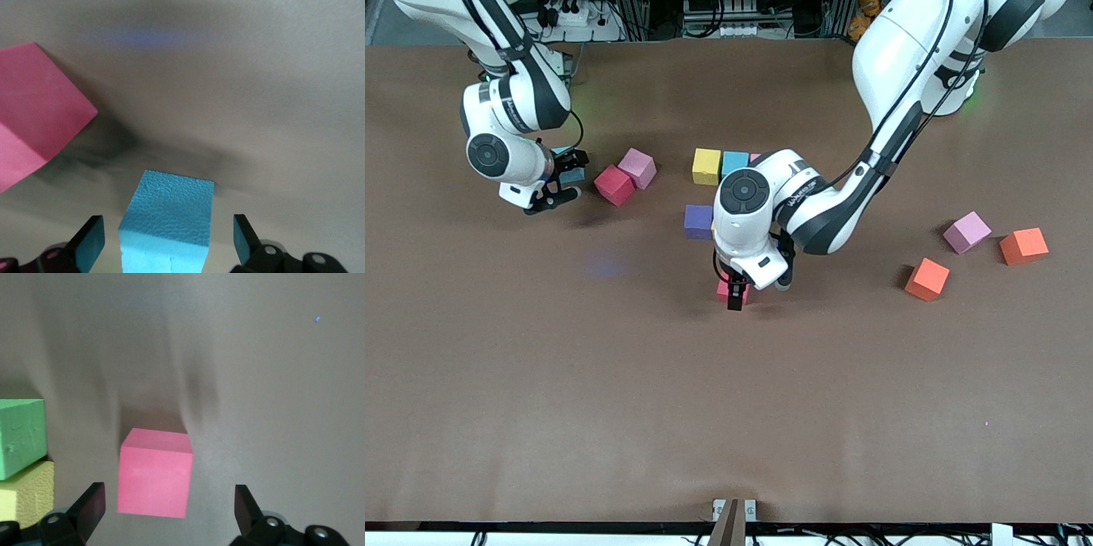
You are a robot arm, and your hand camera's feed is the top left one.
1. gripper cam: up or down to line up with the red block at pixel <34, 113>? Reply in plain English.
Camera frame says up.
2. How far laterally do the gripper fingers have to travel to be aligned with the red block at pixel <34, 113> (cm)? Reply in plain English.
My estimate is 7.1 centimeters to the left.
